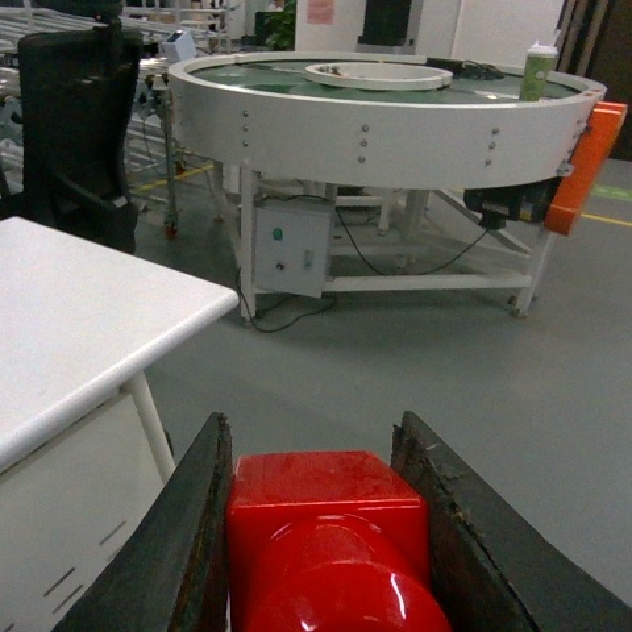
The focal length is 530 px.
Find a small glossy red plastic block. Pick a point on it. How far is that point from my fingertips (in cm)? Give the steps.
Where the fingertips would meet: at (305, 450), depth ≈ 10.1 cm
Small glossy red plastic block: at (282, 490), depth ≈ 8.3 cm
Ahead = object depth − fingertip depth = 8.3 − 10.1 = -1.8 cm
Right of the fingertips ≈ -0.5 cm
Down from the fingertips ≈ 0.2 cm
Total distance = √(ahead² + right² + down²) = √((-1.8)² + (-0.5)² + 0.2²) = 1.9 cm
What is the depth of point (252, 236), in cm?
184.9
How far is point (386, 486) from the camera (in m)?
0.084
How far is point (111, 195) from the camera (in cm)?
164.9
